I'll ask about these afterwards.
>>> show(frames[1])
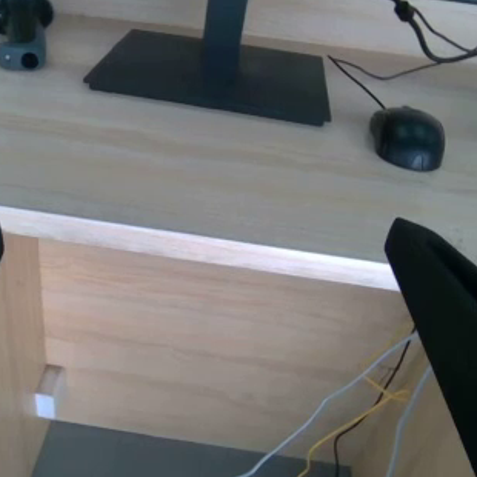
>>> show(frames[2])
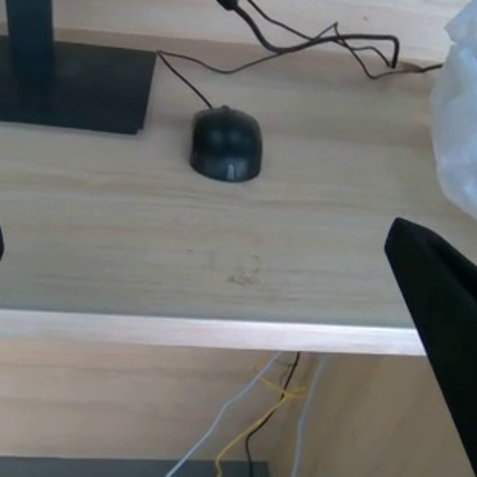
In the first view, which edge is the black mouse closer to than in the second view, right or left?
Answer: Right
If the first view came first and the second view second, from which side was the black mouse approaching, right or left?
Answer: Right
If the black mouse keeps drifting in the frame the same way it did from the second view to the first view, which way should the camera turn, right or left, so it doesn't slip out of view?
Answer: Right
